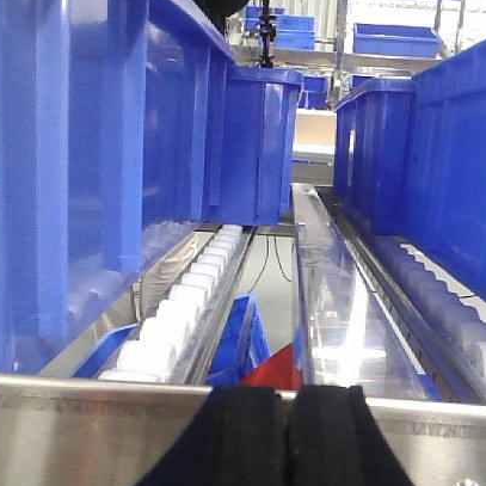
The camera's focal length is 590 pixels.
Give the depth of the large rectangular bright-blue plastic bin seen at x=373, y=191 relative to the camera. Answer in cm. 65.1
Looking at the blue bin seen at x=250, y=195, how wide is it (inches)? 3.1
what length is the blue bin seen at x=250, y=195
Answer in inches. 6.8
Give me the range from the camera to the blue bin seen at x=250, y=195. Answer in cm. 68.1
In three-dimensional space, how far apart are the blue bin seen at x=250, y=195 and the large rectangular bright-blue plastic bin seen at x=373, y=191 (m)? 0.141
